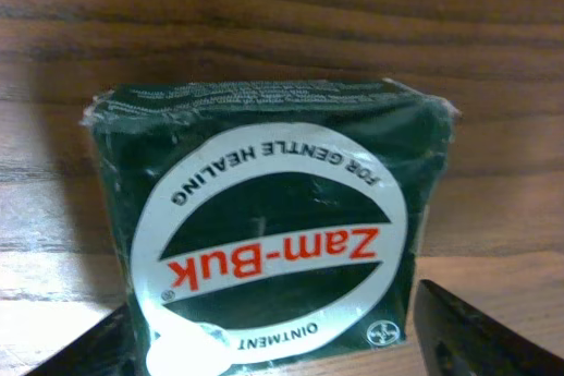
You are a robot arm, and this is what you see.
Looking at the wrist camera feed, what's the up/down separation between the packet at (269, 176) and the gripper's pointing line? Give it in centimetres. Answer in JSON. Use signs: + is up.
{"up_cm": 4.6}
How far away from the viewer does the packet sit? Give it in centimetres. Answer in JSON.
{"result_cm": 6.6}
